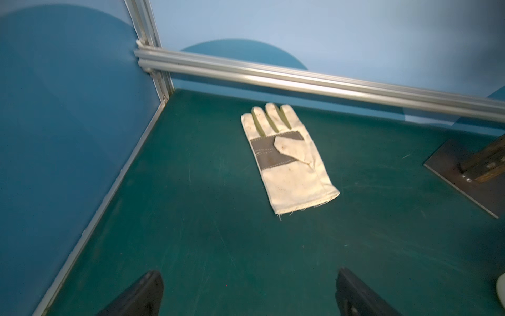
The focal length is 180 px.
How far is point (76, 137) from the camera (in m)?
0.266
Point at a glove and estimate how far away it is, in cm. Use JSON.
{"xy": [298, 187], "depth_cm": 31.8}
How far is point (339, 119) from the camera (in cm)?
42.6
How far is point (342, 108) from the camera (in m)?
0.437
